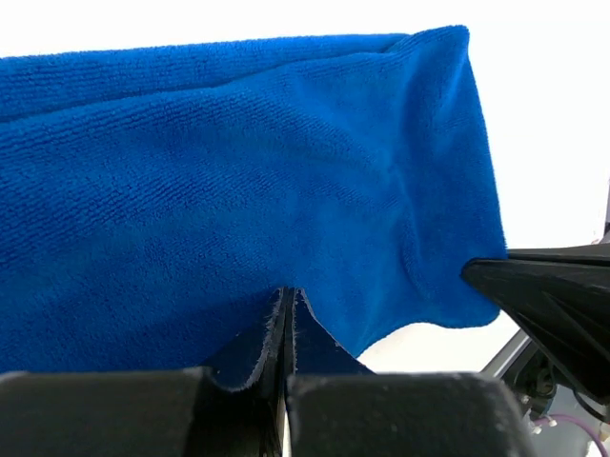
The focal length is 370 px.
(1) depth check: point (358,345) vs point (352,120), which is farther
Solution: point (358,345)
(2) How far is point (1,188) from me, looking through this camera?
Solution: 8.7 cm
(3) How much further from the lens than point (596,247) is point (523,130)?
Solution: 14.7 cm
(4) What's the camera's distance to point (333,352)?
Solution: 8.3 cm
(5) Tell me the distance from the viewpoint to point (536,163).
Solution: 33.7 cm
